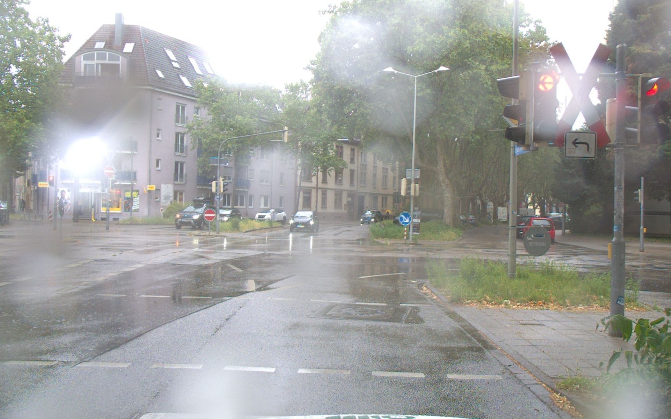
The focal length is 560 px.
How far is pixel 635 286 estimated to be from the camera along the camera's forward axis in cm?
959

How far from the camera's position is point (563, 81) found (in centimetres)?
704

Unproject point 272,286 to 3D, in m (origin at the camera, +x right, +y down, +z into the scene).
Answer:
(-1.28, 1.43, 10.52)

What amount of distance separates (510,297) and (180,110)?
51368mm

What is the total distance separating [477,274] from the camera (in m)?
11.0

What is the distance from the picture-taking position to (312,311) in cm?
809

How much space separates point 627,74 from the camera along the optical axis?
6972 millimetres

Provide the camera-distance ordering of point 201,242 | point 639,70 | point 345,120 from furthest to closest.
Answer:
point 345,120 > point 201,242 > point 639,70

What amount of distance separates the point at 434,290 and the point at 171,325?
5.19 meters

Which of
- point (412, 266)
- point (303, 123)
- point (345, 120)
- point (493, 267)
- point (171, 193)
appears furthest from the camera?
point (303, 123)

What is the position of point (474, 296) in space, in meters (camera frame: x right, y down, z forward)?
(2.22, 1.44, 9.41)

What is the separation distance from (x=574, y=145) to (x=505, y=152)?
0.83 meters

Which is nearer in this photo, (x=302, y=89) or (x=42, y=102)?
(x=42, y=102)

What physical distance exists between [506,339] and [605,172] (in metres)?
37.1

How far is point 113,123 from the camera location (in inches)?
2070

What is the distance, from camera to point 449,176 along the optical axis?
44.4 metres

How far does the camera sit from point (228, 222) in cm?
3657

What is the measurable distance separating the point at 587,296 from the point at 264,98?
48.2 meters

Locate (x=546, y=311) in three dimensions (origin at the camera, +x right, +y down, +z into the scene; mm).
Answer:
(3169, 1545, 8698)

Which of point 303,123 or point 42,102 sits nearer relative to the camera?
point 42,102

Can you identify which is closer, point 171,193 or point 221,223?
point 221,223

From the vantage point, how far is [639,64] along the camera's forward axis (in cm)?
679

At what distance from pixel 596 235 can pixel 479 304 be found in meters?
35.1
